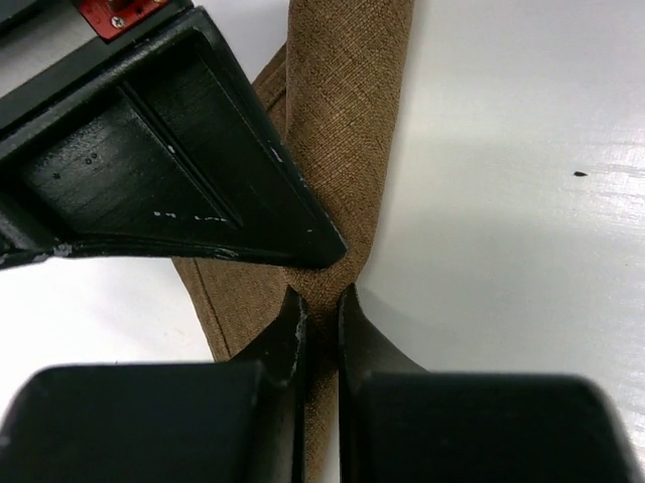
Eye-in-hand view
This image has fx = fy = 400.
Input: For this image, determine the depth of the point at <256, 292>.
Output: 0.180 meters
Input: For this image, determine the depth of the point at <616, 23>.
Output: 0.109 meters
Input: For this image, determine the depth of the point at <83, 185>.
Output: 0.092 meters
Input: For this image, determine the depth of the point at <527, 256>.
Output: 0.122 meters
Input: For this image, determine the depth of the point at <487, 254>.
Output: 0.128 meters
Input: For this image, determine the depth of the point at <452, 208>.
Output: 0.134 meters
